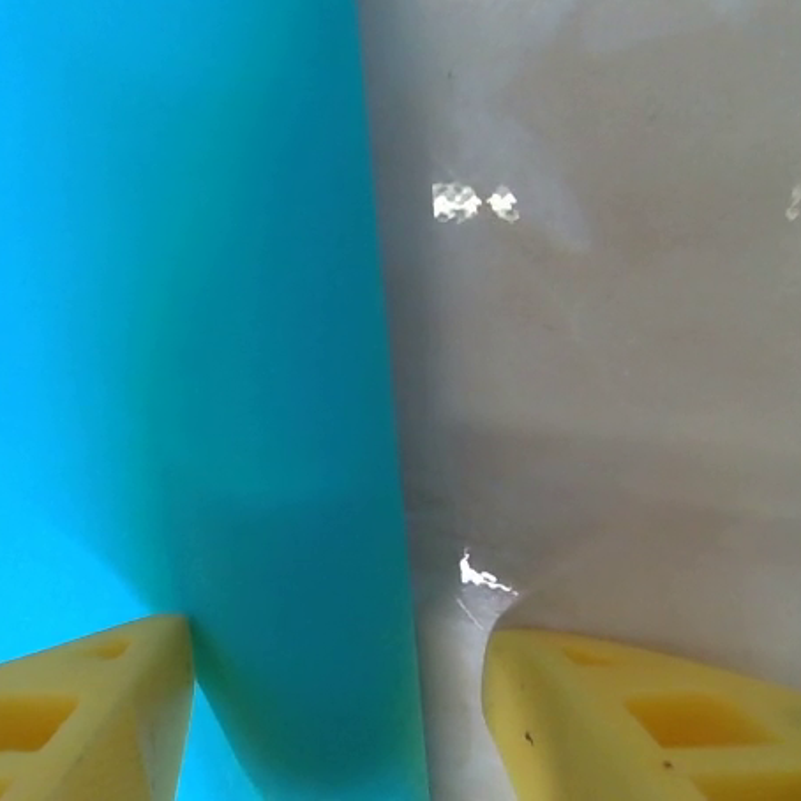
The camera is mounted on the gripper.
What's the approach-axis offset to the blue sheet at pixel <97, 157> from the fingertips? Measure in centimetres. 1.4 centimetres.
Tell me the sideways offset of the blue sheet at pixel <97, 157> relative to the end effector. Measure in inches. Left by 1.1 inches.
